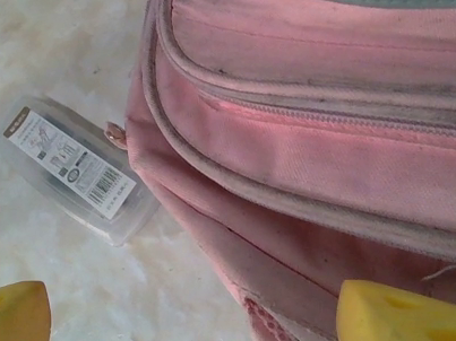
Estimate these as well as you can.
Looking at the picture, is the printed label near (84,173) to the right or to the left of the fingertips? left
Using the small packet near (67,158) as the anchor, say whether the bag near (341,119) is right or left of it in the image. right
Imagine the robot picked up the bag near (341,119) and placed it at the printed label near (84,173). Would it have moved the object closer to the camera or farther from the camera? farther
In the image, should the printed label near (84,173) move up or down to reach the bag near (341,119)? up
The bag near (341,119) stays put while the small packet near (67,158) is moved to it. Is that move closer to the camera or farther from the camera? closer
